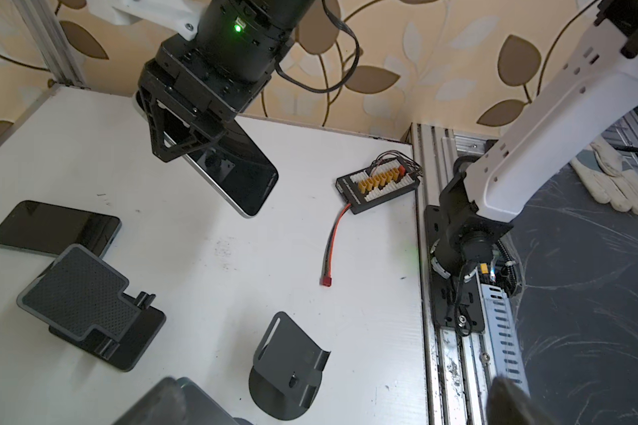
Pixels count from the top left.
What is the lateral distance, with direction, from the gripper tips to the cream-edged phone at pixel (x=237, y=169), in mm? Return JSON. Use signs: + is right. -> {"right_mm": -97}
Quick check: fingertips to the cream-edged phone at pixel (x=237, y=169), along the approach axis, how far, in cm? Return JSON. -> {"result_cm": 24.1}
